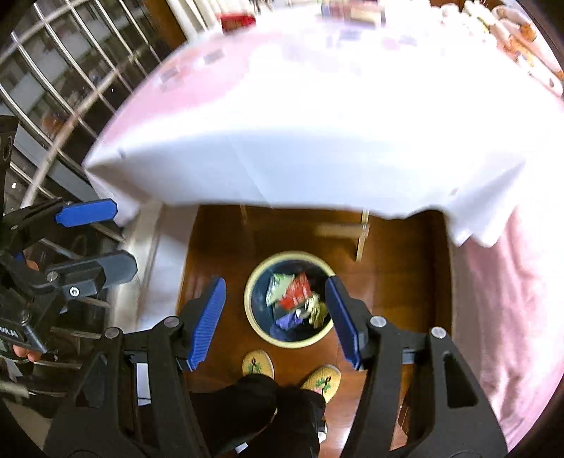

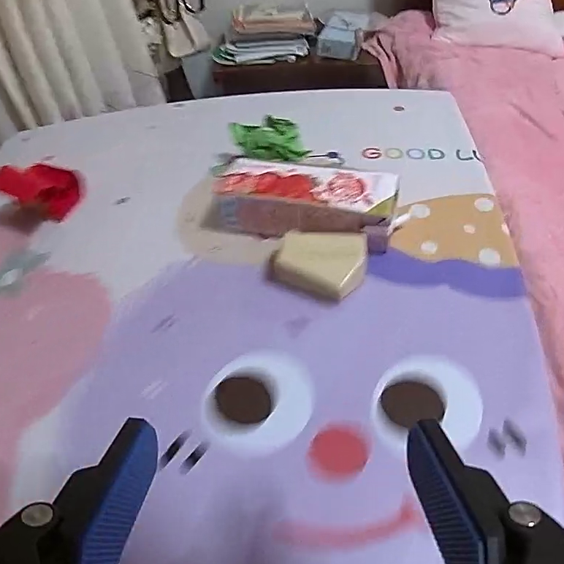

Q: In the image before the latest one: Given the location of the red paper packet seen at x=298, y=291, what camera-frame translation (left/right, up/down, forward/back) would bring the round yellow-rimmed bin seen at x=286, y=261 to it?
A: 3.7 cm right, 9.6 cm down, 3.2 cm forward
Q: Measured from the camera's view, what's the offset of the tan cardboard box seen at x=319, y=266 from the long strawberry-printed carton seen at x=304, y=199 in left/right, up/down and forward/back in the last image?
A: 0.9 cm right, 5.4 cm down, 2.2 cm back
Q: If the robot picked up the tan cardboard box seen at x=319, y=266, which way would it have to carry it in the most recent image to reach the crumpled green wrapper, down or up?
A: up
